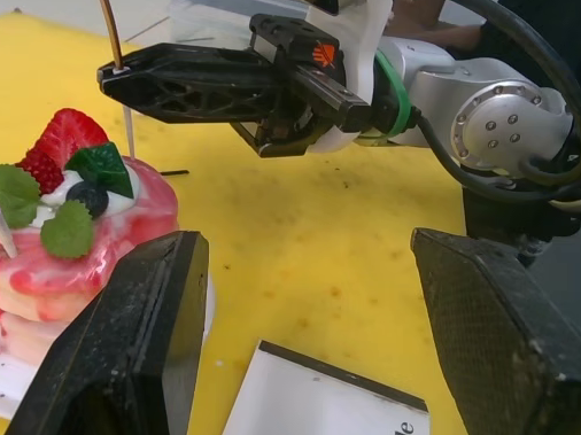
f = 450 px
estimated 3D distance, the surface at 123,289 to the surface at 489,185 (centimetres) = 22.3
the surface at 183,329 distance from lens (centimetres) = 6.8
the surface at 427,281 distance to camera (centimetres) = 9.6
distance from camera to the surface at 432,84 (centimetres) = 24.3
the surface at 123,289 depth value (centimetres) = 6.8
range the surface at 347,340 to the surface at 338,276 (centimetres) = 4.7
